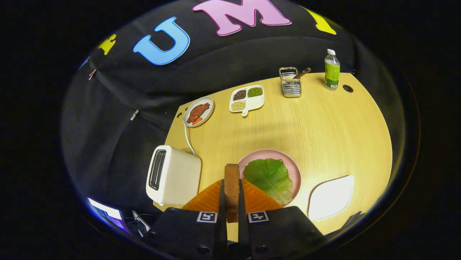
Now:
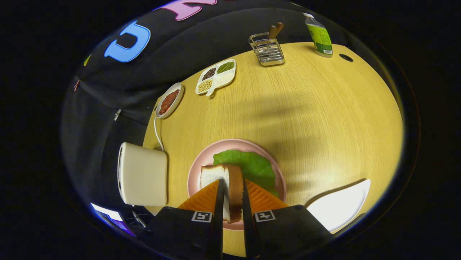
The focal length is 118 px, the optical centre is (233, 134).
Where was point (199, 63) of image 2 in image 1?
[229, 81]
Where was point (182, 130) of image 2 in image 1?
[216, 140]
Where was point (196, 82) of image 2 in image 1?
[227, 100]
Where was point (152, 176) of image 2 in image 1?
[190, 176]
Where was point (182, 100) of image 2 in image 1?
[213, 114]
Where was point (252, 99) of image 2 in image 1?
[278, 122]
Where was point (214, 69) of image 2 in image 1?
[244, 91]
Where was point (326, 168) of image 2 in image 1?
[323, 167]
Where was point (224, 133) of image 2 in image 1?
[257, 145]
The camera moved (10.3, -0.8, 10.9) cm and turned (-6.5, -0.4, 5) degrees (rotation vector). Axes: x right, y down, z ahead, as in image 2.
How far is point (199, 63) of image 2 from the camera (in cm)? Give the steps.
In image 1: (229, 81)
Lens distortion: too large to triangulate
Depth ≈ 45.4 cm
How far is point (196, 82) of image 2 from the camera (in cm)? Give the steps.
In image 1: (227, 100)
Lens distortion: too large to triangulate
Depth ≈ 43.9 cm
